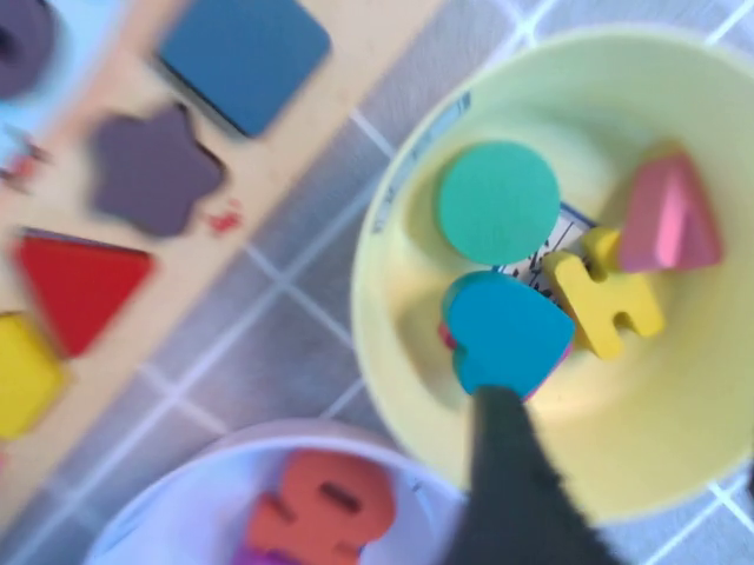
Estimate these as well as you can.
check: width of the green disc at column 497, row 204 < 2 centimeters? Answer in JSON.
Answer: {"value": false}
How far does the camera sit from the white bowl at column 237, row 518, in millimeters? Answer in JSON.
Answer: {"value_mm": 232}
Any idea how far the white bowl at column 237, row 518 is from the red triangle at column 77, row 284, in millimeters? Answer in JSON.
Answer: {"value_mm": 90}
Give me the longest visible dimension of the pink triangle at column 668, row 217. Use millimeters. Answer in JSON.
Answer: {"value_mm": 31}
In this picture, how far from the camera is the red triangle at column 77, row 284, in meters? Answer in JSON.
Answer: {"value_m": 0.203}
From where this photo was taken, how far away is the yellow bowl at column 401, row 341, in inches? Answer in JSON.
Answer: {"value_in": 8.6}
